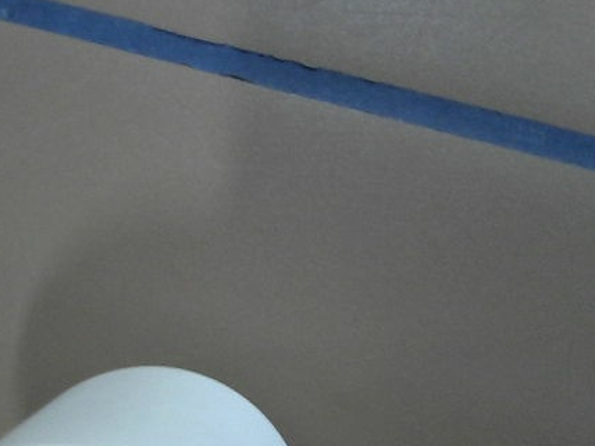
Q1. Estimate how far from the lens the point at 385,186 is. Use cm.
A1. 19.8

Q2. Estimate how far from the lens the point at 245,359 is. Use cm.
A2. 19.4

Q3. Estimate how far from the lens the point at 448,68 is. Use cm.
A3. 20.0

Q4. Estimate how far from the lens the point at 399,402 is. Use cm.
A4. 19.5

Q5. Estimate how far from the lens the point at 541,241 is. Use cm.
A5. 19.8

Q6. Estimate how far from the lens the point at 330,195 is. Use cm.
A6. 19.7

